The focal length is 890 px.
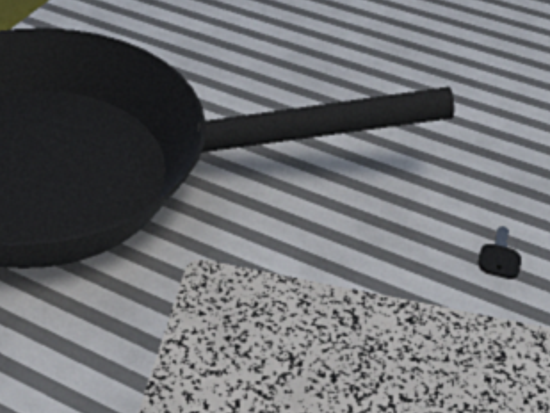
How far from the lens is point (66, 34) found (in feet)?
2.243

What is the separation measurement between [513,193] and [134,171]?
0.273 metres

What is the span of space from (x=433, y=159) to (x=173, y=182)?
0.205m

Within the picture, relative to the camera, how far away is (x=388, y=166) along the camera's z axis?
0.672 metres

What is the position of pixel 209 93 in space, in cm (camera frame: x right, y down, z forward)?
(-5.3, -9.1, 71.8)

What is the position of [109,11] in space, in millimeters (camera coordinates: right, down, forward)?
(-149, -175, 796)

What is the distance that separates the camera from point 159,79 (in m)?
0.665

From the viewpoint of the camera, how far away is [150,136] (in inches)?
26.12

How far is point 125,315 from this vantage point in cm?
53.7

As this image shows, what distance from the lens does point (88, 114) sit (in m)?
0.675

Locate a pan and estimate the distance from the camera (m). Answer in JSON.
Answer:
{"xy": [61, 141], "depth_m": 0.648}

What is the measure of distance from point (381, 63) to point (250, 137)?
207mm

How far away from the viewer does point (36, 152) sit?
636mm

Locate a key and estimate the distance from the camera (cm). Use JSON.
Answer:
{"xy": [501, 257], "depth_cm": 60.7}

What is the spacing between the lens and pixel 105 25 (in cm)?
77.8

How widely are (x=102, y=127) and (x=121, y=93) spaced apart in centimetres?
3.5
